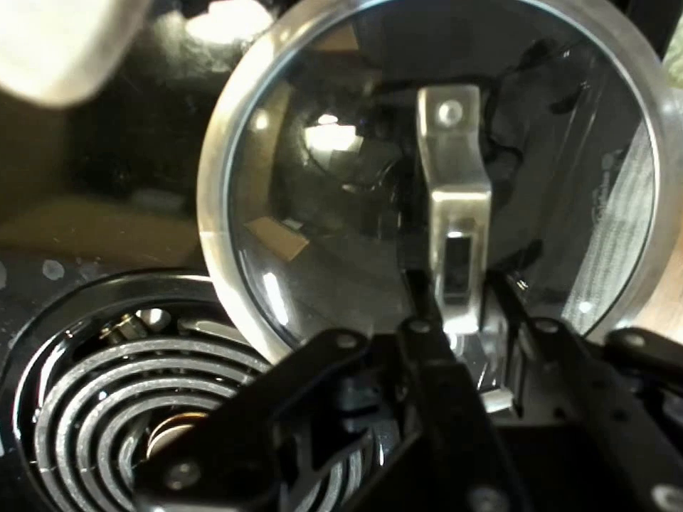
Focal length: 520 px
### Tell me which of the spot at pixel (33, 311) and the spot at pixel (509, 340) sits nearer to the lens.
spot at pixel (509, 340)

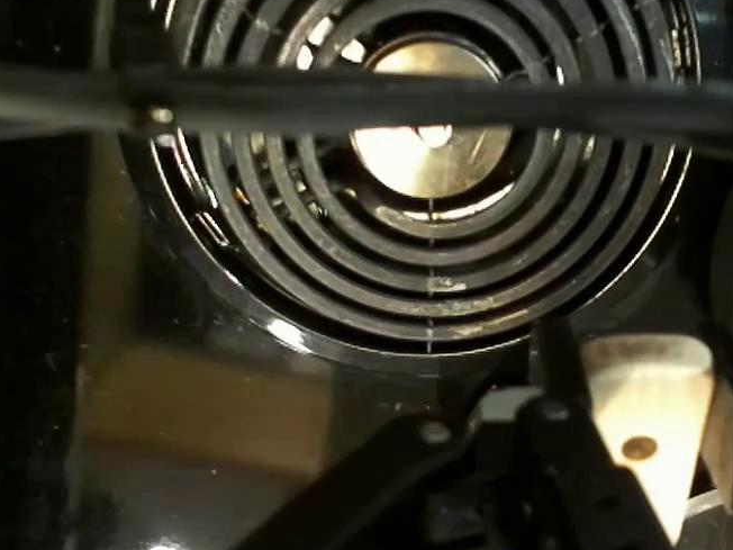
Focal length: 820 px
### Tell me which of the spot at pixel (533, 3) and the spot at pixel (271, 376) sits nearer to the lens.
spot at pixel (533, 3)

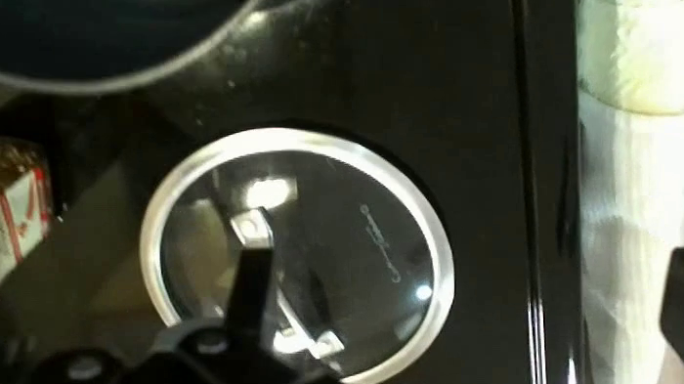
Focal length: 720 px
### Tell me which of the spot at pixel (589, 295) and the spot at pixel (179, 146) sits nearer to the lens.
spot at pixel (179, 146)

